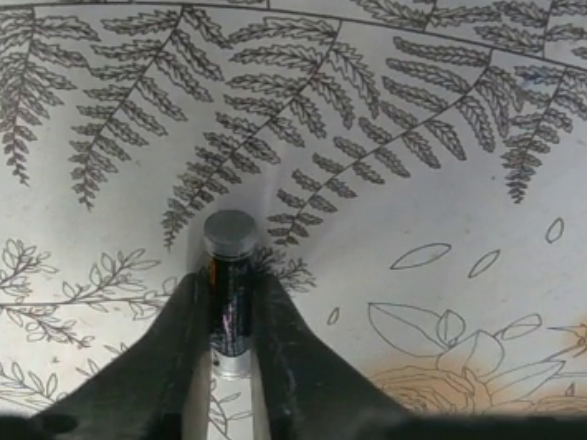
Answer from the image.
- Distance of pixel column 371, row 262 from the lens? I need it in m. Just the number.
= 0.148
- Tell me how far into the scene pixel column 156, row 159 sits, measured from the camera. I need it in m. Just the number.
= 0.126
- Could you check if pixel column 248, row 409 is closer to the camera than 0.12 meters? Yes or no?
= No
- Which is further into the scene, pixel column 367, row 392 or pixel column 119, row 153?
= pixel column 119, row 153
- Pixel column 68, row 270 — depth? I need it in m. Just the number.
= 0.144
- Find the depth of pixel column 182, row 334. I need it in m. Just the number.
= 0.105
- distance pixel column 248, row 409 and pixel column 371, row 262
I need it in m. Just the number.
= 0.060
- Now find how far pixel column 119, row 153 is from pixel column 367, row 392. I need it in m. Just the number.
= 0.064
